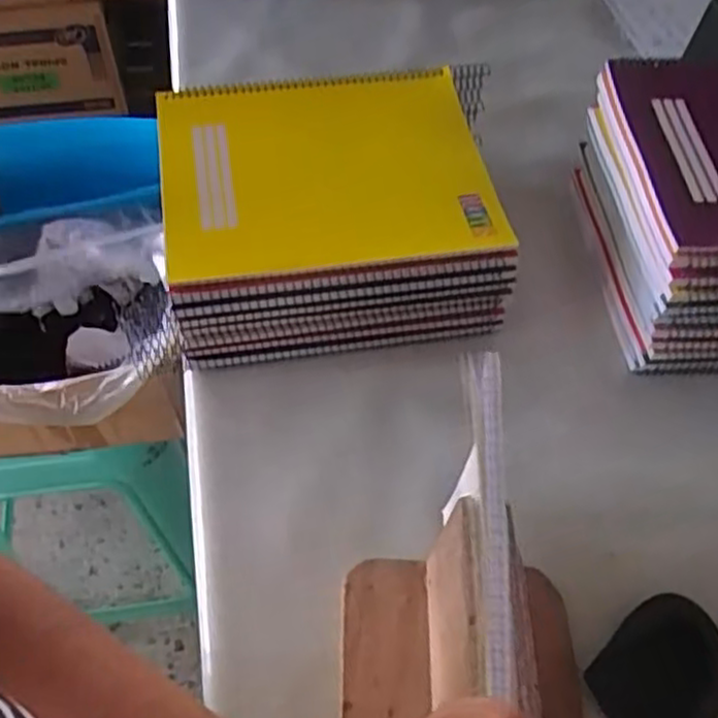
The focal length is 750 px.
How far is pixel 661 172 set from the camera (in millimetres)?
546

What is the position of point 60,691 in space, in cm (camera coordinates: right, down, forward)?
(-12.5, 13.9, 31.7)

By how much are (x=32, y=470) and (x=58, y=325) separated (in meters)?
0.156

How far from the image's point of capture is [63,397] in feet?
2.081

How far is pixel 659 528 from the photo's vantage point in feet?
1.668

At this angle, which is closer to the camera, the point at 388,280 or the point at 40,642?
the point at 40,642

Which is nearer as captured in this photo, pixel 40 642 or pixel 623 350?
pixel 40 642

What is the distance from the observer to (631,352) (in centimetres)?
57.2

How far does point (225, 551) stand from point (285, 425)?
99 millimetres

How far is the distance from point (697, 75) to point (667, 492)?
32.6cm

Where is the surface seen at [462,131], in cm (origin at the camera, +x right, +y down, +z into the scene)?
(9.2, -20.2, 65.5)

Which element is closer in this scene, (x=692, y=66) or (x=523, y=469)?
(x=523, y=469)

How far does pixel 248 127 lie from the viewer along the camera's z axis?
0.614m

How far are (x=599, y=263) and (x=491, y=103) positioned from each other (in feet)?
0.689

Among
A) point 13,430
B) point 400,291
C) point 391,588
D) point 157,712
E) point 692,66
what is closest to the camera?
point 157,712

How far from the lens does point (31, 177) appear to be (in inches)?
30.06

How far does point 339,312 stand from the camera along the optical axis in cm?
53.9

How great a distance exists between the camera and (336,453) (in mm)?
549

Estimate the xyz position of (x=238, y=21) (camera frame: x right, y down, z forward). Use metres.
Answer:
(-0.132, -0.370, 0.790)

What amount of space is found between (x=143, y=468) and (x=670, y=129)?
2.041ft

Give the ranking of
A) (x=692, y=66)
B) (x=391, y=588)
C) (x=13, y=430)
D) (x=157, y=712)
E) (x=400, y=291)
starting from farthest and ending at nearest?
(x=13, y=430)
(x=692, y=66)
(x=400, y=291)
(x=391, y=588)
(x=157, y=712)

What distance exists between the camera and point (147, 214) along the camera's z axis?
748mm

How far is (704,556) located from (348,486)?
0.235 metres
